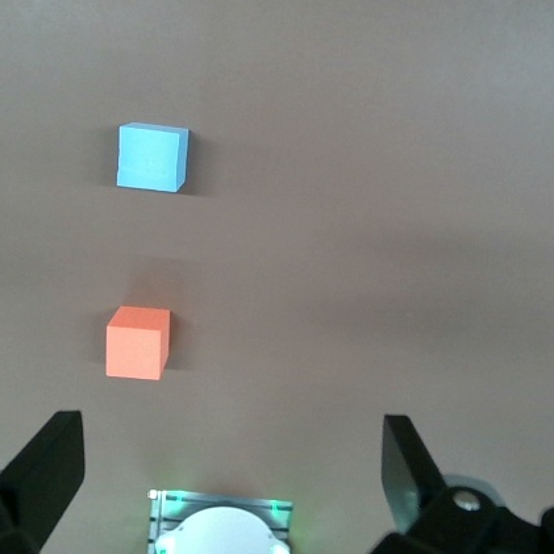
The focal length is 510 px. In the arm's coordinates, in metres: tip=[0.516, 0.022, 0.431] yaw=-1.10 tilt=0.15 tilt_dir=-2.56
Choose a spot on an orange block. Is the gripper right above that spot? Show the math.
Orange block: at (138, 330)
Spot straight below the gripper: (252, 194)
Offset right in the picture ~ -0.128 m
Offset up in the picture ~ -0.142 m
Picture right, in the arm's axes = (cos(yaw), sin(yaw)) = (cos(-1.10), sin(-1.10)) = (0.454, -0.891)
Picture up, in the arm's axes = (-sin(yaw), cos(yaw)) = (0.891, 0.454)
Move = offset right * picture right + offset up * picture up = -0.128 * (0.454, -0.891) + (-0.142) * (0.891, 0.454) = (-0.185, 0.050) m
Target = tip + move = (0.516, 0.022) + (-0.185, 0.050) = (0.331, 0.072) m
Distance to move = sqrt((-0.185)**2 + 0.050**2) = 0.192 m
Lined up (within 0.02 m)? 0.192 >= 0.02, so no
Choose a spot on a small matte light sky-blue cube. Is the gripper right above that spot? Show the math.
Small matte light sky-blue cube: at (153, 151)
Spot straight below the gripper: (252, 194)
Offset right in the picture ~ -0.097 m
Offset up in the picture ~ 0.055 m
Picture right, in the arm's axes = (cos(yaw), sin(yaw)) = (cos(-1.10), sin(-1.10)) = (0.454, -0.891)
Picture up, in the arm's axes = (-sin(yaw), cos(yaw)) = (0.891, 0.454)
Move = offset right * picture right + offset up * picture up = -0.097 * (0.454, -0.891) + 0.055 * (0.891, 0.454) = (0.005, 0.111) m
Target = tip + move = (0.516, 0.022) + (0.005, 0.111) = (0.521, 0.133) m
Distance to move = sqrt(0.005**2 + 0.111**2) = 0.111 m
Lined up (within 0.02 m)? 0.111 >= 0.02, so no
